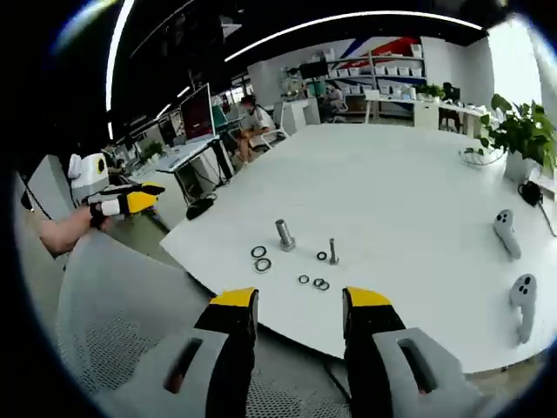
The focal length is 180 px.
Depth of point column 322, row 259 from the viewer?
around 0.304 m
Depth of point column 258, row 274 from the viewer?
around 0.311 m
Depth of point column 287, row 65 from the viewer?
around 3.087 m
